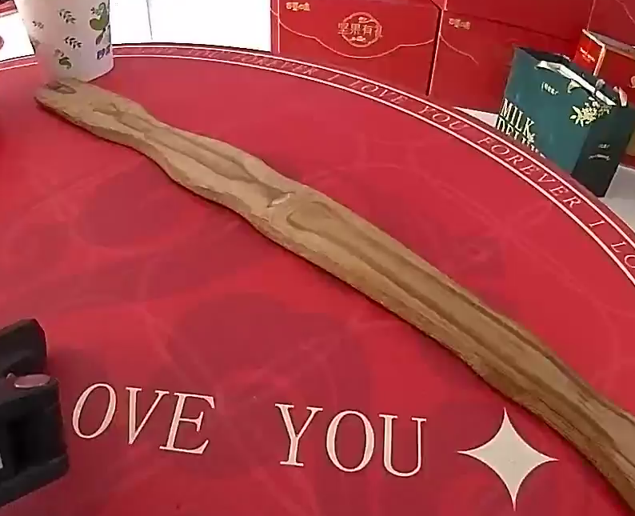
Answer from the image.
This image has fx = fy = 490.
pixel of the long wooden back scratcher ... (396, 288)
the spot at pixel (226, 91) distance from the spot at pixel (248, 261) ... 0.153 m.
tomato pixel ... No tomato in view.
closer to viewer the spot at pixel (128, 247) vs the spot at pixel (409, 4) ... The spot at pixel (128, 247).
